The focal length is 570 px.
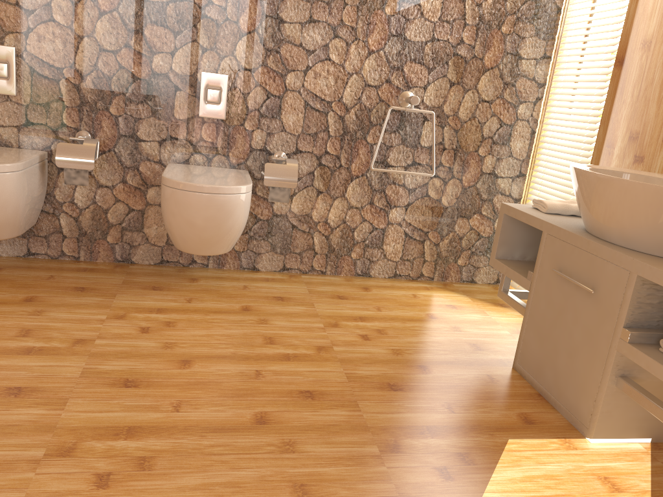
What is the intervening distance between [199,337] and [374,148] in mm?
1299

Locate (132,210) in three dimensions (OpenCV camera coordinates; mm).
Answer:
(-931, -177, 2684)

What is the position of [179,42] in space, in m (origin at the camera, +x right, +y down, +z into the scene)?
(-0.67, -0.91, 2.52)

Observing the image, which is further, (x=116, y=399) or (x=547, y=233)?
(x=547, y=233)

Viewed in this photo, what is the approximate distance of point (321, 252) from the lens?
9.58 feet

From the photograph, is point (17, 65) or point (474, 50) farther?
point (474, 50)

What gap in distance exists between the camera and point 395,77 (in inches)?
108

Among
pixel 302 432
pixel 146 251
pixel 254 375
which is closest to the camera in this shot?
pixel 302 432

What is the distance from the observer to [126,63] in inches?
98.7

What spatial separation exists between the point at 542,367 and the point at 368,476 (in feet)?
2.80

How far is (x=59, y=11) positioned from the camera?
240 centimetres

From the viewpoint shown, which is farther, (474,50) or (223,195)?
(474,50)

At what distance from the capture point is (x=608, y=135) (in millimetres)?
2464

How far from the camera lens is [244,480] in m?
1.36

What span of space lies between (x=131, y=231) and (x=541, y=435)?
1966 mm

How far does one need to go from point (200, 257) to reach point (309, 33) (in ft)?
3.85

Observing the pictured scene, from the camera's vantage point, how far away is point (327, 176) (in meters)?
2.82

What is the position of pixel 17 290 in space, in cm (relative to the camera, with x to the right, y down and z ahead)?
(-126, 17, 230)

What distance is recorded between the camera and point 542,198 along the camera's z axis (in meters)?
2.90

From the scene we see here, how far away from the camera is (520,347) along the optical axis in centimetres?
212

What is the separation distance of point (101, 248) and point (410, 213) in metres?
1.52

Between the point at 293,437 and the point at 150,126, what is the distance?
1.65 metres

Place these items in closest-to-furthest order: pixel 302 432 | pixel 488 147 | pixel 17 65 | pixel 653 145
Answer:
pixel 302 432 → pixel 653 145 → pixel 17 65 → pixel 488 147
